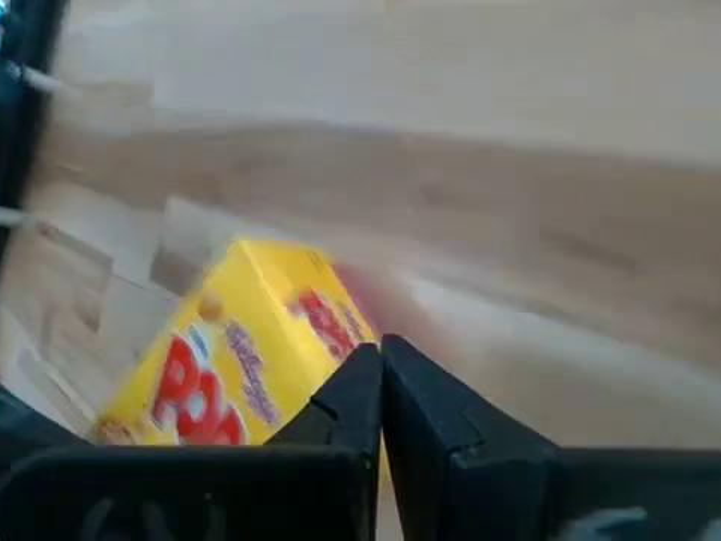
Depth-wise, of pixel <515, 293> and pixel <508, 427>, the nearer is pixel <508, 427>.
In terms of distance to the camera, between pixel <466, 143> and pixel <702, 160> the larger belongs to pixel <466, 143>.
The distance between the lens and pixel <536, 415> is 128 millimeters.
In this image, the depth of pixel <621, 259> is roughly 122 millimeters.
Pixel <536, 415> and pixel <466, 143> are 81 millimeters apart.
Along the camera's viewing axis, pixel <41, 87> is 360 millimeters out.
